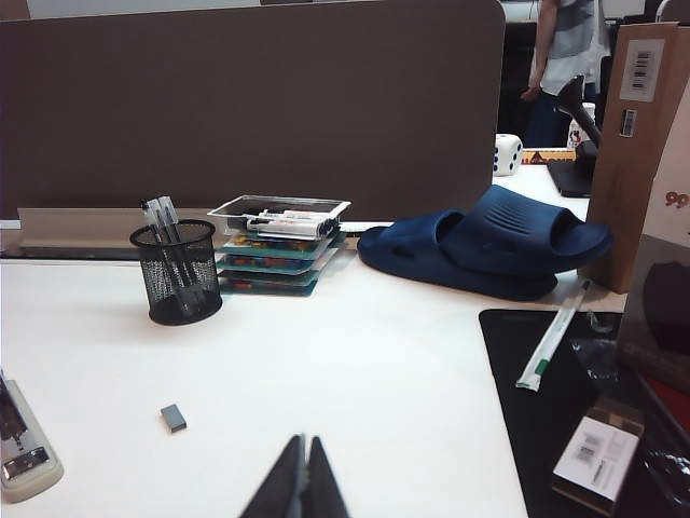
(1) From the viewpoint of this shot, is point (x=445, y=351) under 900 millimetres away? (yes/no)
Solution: yes
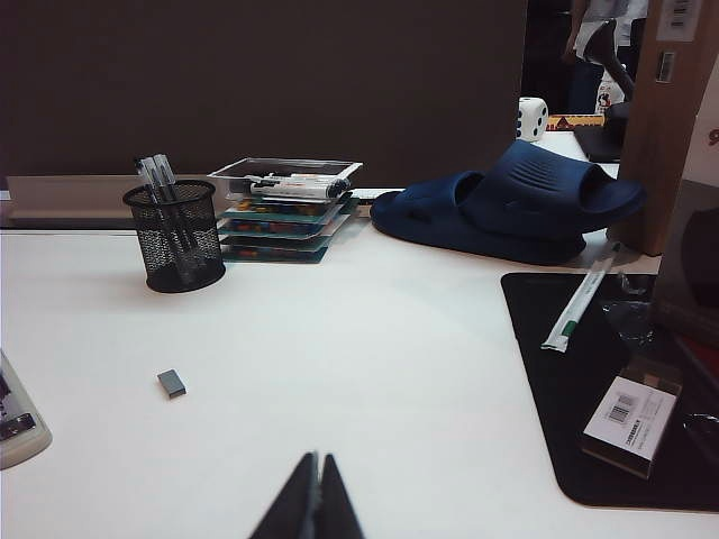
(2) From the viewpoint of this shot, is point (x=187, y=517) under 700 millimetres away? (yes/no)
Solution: yes
